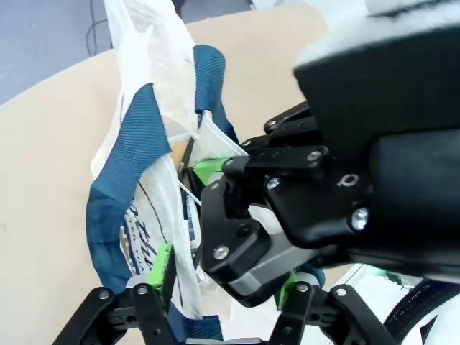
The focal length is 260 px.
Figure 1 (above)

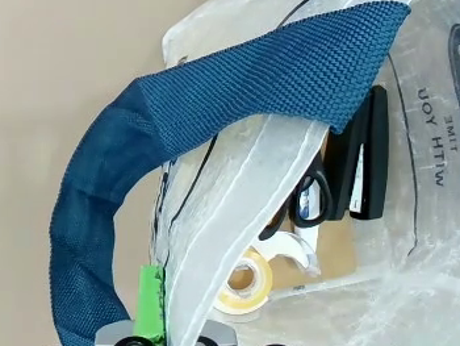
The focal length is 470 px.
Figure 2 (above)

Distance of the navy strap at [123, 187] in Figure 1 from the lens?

0.139 m.

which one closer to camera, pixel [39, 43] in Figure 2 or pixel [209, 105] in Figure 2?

Pixel [209, 105] in Figure 2.

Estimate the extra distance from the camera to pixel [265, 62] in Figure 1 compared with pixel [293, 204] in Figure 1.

0.408 m.

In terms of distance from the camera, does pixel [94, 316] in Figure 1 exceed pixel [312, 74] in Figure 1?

Yes.

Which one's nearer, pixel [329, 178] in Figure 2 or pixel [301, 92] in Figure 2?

Pixel [301, 92] in Figure 2.

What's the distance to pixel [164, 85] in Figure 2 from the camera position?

0.133 m.

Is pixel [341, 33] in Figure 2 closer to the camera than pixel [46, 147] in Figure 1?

Yes.

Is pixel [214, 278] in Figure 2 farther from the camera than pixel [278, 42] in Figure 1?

No.

